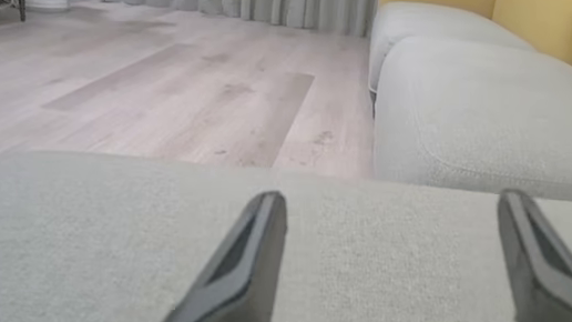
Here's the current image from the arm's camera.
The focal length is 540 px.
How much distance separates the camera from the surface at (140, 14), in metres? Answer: The surface at (140, 14) sits about 3.529 m away.
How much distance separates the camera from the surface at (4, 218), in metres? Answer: The surface at (4, 218) sits about 0.398 m away.
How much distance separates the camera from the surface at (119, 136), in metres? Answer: The surface at (119, 136) sits about 1.589 m away.
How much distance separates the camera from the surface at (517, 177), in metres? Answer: The surface at (517, 177) sits about 0.645 m away.
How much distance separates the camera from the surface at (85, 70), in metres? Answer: The surface at (85, 70) sits about 2.204 m away.
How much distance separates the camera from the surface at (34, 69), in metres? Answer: The surface at (34, 69) sits about 2.132 m away.
